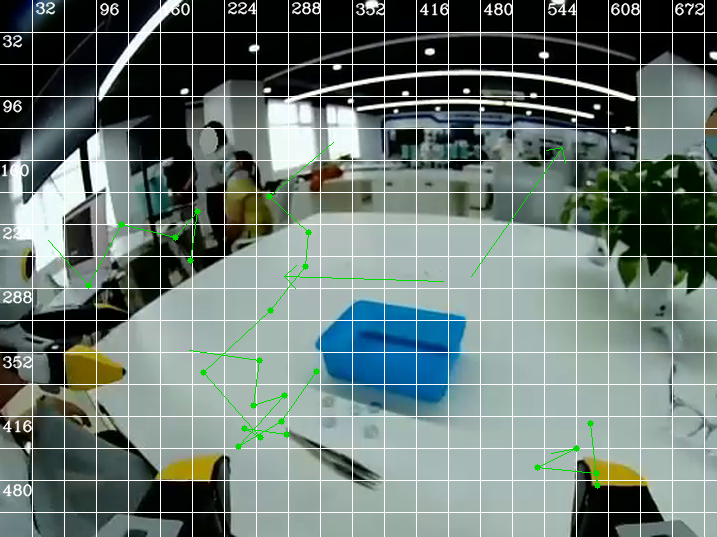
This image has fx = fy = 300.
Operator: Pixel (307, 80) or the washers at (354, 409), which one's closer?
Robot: washers at (354, 409)
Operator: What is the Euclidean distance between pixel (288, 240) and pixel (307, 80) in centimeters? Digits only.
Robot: 474.8
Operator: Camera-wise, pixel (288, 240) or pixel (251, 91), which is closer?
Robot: pixel (288, 240)
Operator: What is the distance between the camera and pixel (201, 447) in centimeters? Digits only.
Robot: 27.7
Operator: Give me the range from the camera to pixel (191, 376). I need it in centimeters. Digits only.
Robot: 40.2
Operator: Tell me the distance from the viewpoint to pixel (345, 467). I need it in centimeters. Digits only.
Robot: 24.9
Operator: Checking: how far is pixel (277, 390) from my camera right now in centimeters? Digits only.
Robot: 36.2
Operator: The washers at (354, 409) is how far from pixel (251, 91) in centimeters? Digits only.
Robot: 456.2
